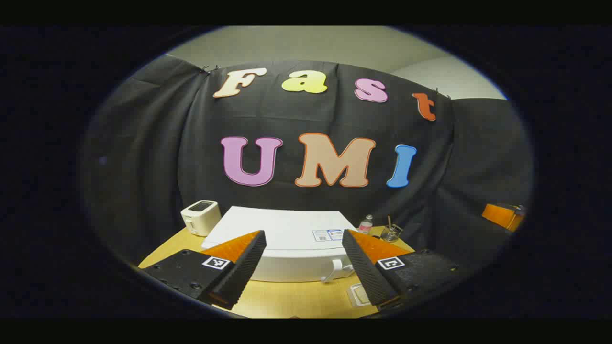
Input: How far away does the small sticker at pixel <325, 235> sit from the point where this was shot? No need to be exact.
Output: ~41 centimetres.
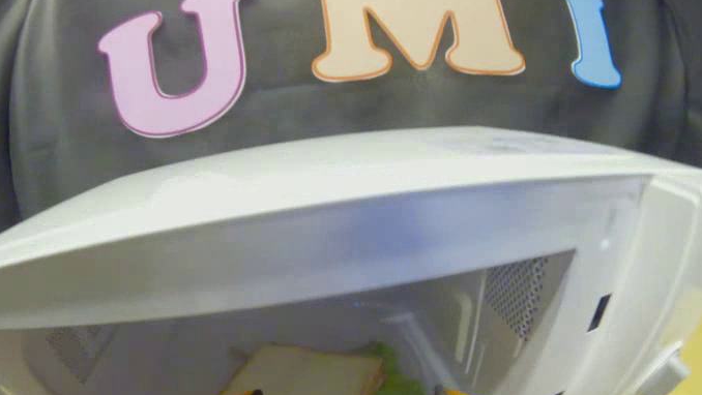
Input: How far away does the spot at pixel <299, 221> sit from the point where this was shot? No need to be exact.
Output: ~9 centimetres.
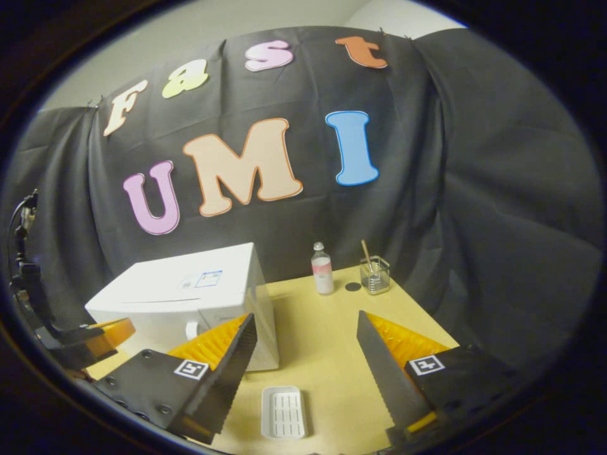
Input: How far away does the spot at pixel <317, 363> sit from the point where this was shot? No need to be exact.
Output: ~35 centimetres.
